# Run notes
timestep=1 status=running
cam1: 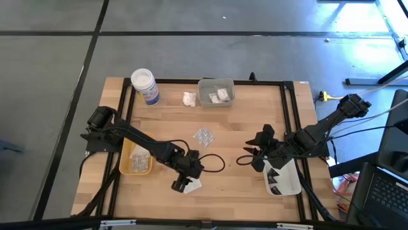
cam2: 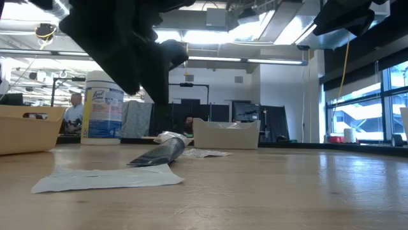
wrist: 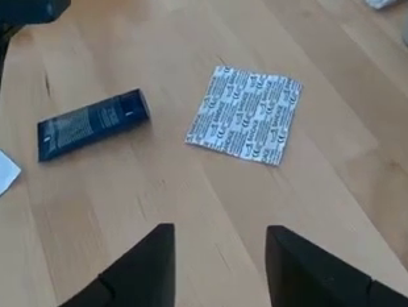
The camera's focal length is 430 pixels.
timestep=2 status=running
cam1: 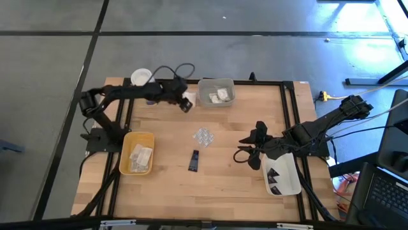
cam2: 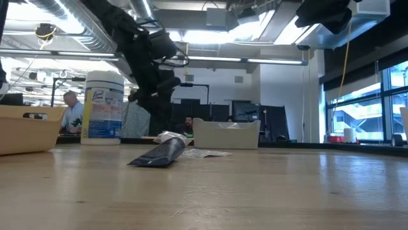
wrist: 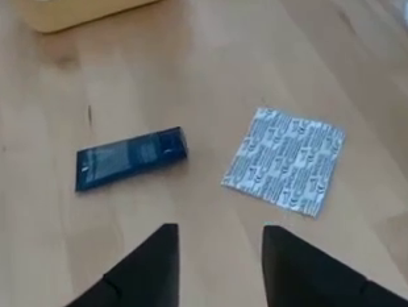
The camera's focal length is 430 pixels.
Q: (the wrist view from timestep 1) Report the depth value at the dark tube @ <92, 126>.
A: Measured from the camera, the dark tube @ <92, 126> is 36.4 cm away.
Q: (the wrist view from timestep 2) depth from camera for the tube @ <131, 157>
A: The estimated depth of the tube @ <131, 157> from the camera is 36.8 cm.
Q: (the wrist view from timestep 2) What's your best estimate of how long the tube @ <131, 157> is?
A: At full length, the tube @ <131, 157> measures close to 10.3 cm.
